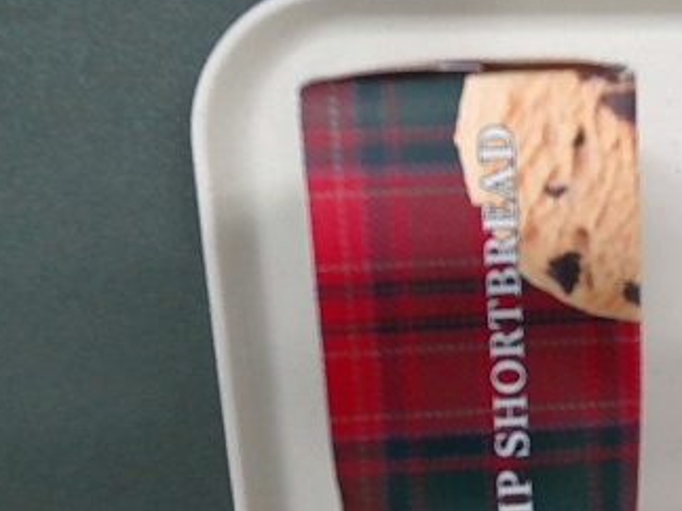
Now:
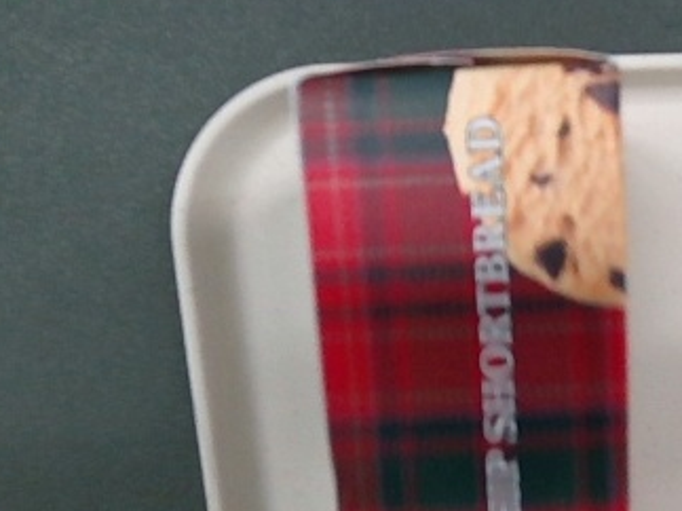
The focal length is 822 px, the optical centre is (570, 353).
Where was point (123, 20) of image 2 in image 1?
out of view
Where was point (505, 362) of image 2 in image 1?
moved
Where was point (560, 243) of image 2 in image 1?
moved
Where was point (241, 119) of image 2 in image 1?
[258, 30]
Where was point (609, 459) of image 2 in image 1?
moved
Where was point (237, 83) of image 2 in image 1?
out of view
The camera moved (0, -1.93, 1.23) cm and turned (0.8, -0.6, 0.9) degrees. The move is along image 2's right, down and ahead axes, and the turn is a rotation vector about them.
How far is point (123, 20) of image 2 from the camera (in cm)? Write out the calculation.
Match in image 1: out of view, so can't triangulate
Depth ≈ 17.3 cm
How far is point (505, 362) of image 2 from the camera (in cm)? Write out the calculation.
Match in image 1: it moved, so can't triangulate
Depth ≈ 9.5 cm
